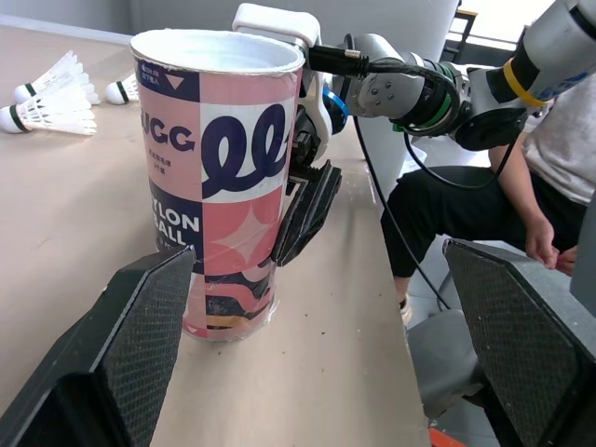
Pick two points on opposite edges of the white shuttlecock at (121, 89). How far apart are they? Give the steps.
Real span ≈ 2.6 cm
Opposite edges: (119, 81), (124, 103)
Span in pixels = sqrt((124 - 119)^2 + (103 - 81)^2) = 23 px
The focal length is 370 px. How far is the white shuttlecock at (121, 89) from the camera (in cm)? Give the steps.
Depth = focal length * real span / span in pixels = 370 * 2.6 / 23 = 41.8 cm
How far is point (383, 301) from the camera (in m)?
0.24
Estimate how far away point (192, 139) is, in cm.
13.6
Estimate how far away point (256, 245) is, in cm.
17.5
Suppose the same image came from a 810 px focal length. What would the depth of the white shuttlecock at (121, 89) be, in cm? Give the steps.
Depth = focal length * real span / span in pixels = 810 * 2.6 / 23 = 91.6 cm
